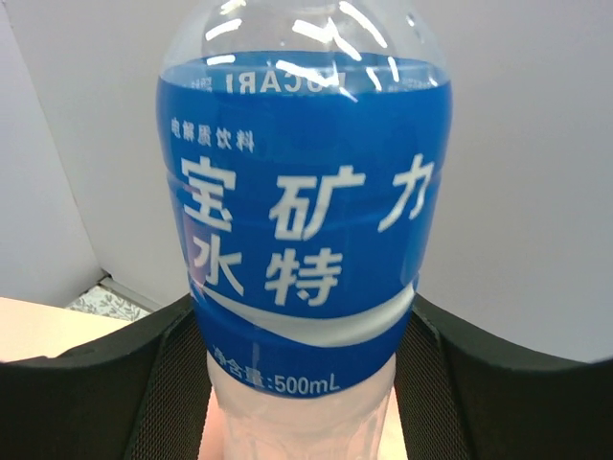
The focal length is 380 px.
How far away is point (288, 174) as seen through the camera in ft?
0.206

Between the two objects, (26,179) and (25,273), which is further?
(25,273)

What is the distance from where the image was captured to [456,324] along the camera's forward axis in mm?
94

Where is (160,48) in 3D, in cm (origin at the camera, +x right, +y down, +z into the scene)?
(-18.2, -23.1, 46.4)

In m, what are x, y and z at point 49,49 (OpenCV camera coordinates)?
(-0.382, -0.274, 0.551)

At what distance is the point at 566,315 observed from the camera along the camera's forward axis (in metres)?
0.415

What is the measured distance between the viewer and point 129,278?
32.28 inches

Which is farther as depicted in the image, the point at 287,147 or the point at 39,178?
the point at 39,178

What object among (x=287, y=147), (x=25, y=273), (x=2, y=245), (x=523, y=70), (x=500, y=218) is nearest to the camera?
(x=287, y=147)

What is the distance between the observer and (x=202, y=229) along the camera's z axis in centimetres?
7.3

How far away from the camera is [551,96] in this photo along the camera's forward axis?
32.5cm

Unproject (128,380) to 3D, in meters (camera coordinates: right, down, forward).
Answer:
(-0.033, 0.027, 0.068)

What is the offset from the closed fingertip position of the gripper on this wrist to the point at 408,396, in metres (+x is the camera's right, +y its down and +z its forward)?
(0.031, 0.028, -0.040)

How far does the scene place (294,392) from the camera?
88 millimetres

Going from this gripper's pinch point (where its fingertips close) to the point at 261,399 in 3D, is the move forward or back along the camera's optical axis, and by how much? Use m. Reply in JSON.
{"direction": "back", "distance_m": 0.057}

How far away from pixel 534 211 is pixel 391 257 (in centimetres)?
36.9

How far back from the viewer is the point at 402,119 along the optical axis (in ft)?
0.214

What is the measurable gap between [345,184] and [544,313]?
0.458 m

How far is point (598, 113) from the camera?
31.8 cm

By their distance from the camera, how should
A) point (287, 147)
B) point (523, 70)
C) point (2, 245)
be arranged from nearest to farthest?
1. point (287, 147)
2. point (523, 70)
3. point (2, 245)

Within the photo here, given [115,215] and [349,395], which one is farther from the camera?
[115,215]

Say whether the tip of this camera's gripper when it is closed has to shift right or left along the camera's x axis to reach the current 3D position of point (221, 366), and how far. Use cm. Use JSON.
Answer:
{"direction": "left", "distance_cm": 2.0}

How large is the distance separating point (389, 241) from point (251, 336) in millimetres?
35

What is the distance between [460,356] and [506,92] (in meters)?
0.339

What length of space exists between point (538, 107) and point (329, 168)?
35.3 cm

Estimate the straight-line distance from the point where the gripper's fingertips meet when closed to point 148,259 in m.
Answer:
0.667
